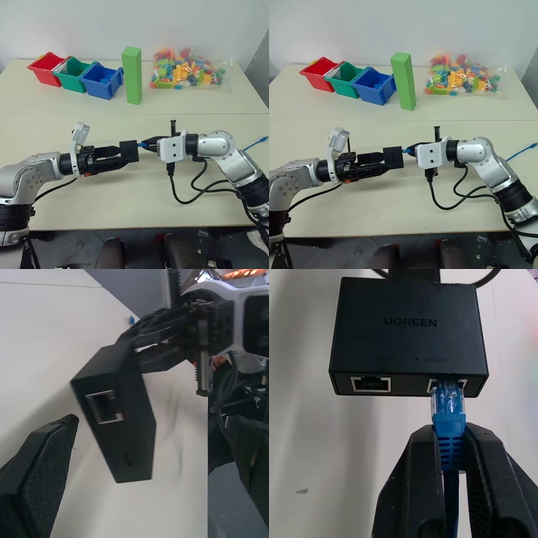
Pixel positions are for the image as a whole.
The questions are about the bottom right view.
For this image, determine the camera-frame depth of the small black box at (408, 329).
Roughly 11.4 cm
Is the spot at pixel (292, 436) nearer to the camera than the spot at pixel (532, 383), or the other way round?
The spot at pixel (292, 436)
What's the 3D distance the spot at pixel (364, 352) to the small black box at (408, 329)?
Roughly 2.1 cm
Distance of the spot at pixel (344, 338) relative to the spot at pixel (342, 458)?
Roughly 11.0 cm
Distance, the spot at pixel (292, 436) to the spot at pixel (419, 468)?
Roughly 13.8 cm
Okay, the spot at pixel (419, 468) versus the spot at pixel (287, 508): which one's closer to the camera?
The spot at pixel (419, 468)
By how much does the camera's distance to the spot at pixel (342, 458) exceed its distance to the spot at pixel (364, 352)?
Roughly 9.1 cm
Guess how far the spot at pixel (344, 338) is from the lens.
Roughly 11.1 cm
